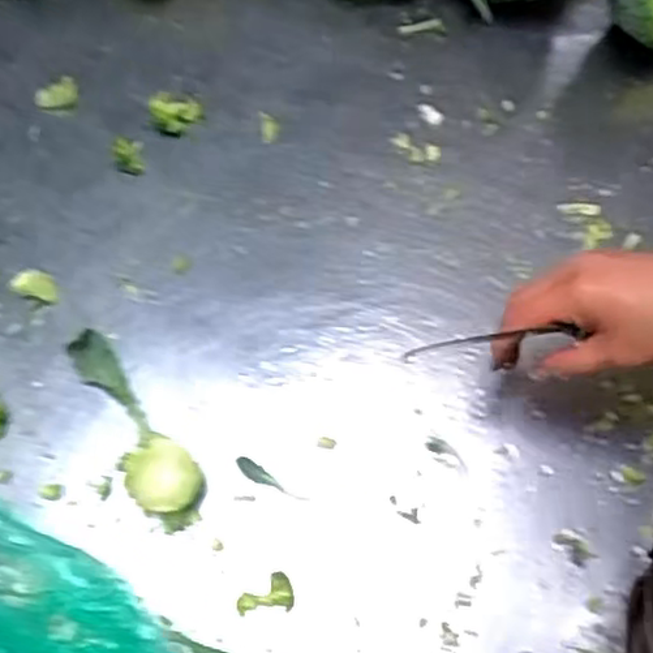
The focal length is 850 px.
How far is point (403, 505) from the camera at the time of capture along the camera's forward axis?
1.948ft

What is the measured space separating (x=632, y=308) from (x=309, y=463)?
9.80 inches

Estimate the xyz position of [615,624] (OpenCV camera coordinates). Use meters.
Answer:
(0.191, 0.198, 0.571)

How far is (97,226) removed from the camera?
68.3 cm

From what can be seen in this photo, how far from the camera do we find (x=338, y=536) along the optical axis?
0.588 metres

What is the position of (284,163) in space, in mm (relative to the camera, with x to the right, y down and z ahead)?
(-35, -135, 701)

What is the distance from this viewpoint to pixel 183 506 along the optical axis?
0.570 m

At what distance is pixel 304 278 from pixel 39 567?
1.054 feet

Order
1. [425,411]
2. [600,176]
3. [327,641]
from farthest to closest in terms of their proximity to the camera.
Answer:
[600,176]
[425,411]
[327,641]

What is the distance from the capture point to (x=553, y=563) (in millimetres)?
586

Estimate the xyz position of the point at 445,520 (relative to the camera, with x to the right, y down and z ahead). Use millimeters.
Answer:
(82, 135, 594)

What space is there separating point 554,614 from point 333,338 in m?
0.246

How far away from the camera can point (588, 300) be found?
492 mm

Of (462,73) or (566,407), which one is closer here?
(566,407)

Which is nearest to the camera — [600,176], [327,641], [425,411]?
[327,641]

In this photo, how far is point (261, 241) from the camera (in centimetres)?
67.8

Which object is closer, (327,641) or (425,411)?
(327,641)

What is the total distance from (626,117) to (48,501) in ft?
1.824

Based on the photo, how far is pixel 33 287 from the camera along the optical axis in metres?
0.651

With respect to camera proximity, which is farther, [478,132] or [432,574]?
[478,132]

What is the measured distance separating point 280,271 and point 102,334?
0.147 metres

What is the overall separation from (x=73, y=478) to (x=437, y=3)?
51.2cm

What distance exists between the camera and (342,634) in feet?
1.861
